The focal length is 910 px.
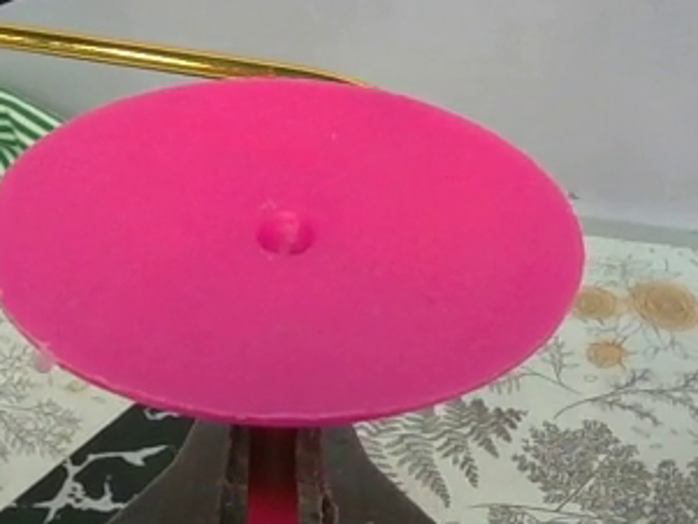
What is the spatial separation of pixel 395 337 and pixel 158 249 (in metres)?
0.031

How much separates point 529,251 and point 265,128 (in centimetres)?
4.3

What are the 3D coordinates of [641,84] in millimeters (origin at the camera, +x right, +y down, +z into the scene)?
(166, -101, 535)

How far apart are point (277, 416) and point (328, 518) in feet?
0.038

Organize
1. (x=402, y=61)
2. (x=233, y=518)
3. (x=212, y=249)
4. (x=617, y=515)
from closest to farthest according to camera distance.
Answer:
1. (x=233, y=518)
2. (x=212, y=249)
3. (x=617, y=515)
4. (x=402, y=61)

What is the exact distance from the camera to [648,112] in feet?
1.792

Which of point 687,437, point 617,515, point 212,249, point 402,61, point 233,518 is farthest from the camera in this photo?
point 402,61

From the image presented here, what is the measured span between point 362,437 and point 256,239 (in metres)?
0.341

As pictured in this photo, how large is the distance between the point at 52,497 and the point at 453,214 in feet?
1.054

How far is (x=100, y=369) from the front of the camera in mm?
94

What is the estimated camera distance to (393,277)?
110mm

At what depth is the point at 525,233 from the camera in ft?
0.382

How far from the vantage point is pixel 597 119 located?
0.555 meters

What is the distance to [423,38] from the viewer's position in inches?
21.11

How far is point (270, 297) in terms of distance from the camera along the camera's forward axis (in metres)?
0.106

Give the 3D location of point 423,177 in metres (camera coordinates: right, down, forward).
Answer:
(0.010, -0.011, 0.125)

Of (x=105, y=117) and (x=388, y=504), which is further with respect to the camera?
(x=105, y=117)

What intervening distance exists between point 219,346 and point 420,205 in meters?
0.036

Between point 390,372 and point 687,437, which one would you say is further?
point 687,437

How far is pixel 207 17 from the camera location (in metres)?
0.548

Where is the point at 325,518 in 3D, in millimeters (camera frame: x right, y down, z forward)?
(-2, 26, 90)

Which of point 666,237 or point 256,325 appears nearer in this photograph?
point 256,325

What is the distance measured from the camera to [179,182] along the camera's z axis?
121 millimetres
